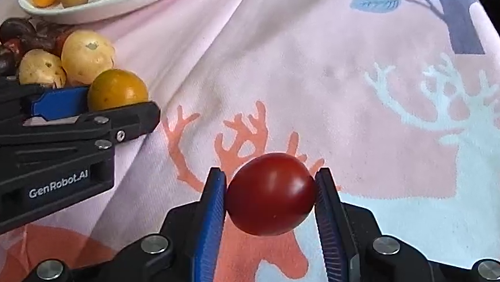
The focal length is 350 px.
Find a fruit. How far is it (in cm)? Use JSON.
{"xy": [116, 87], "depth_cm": 18.4}
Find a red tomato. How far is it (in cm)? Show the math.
Location: (272, 194)
Edge pixels: (235, 223), (305, 167)
Span in pixels = √((305 − 235)² + (223 − 167)²) = 90 px
Real span ≈ 3.0 cm
Distance = focal length × real span / span in pixels = 350 × 3.0 / 90 = 11.7 cm
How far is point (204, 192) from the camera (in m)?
0.101
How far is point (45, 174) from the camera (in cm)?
9.7
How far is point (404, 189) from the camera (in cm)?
16.7
